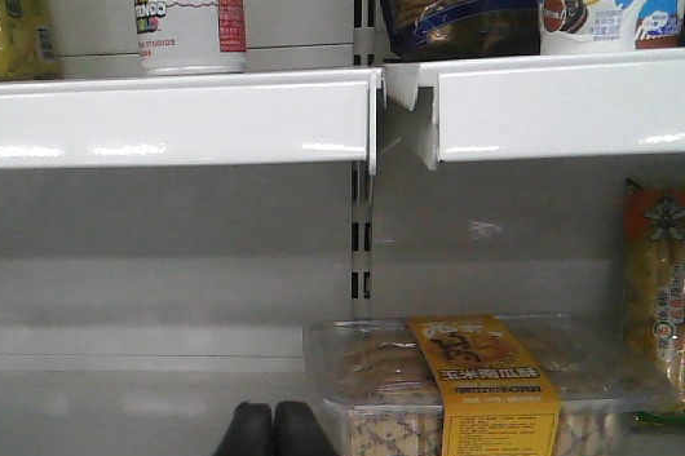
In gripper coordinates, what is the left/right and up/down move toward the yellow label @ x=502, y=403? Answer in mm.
It's 151 millimetres right and 146 millimetres down in the gripper's frame.
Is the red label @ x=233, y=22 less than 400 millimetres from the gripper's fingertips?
yes
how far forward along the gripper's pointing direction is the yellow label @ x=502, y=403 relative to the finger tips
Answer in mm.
Still 254 millimetres.
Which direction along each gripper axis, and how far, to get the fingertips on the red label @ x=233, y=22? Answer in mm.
In the end effector's own frame, reaching the red label @ x=233, y=22 takes a move of 15 millimetres left, 79 millimetres up and 226 millimetres forward.
